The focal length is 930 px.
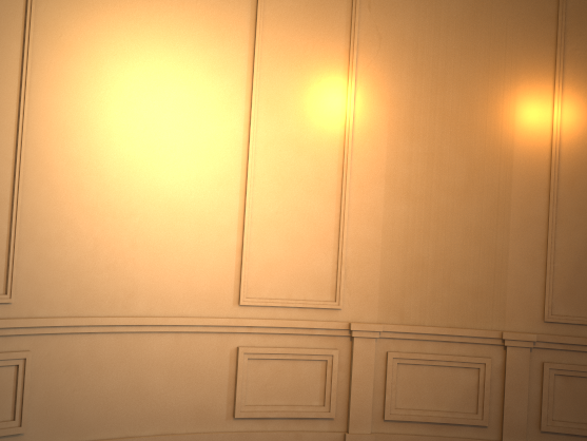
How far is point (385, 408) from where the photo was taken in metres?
6.19

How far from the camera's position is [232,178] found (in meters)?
5.91

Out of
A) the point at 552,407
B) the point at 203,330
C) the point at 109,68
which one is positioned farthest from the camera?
the point at 552,407

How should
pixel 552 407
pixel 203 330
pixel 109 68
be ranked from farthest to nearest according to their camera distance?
pixel 552 407, pixel 203 330, pixel 109 68

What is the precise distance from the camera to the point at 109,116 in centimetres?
542

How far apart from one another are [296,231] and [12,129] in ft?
6.53

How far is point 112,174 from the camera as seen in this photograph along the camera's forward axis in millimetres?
5441

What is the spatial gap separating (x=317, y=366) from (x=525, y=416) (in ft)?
4.54

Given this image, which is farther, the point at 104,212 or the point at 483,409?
the point at 483,409

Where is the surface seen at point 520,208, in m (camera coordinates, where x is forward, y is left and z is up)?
(6.26, -1.50, 0.08)

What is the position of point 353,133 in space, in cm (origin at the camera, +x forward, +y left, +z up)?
(620, -40, 58)

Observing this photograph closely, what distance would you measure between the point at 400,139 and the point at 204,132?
4.41ft

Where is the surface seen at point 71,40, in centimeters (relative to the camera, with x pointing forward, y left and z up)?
(523, 126, 102)

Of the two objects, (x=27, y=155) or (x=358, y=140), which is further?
(x=358, y=140)

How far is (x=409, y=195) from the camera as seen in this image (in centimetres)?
626

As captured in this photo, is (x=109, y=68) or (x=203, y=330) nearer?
(x=109, y=68)

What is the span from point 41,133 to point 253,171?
143 centimetres

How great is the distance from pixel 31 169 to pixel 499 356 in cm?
325

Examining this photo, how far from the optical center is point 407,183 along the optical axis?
6.26 m

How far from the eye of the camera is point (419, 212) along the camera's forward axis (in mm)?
6268

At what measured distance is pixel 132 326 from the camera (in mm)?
5523

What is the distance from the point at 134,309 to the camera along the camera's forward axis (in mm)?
5558

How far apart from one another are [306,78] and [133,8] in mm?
1244
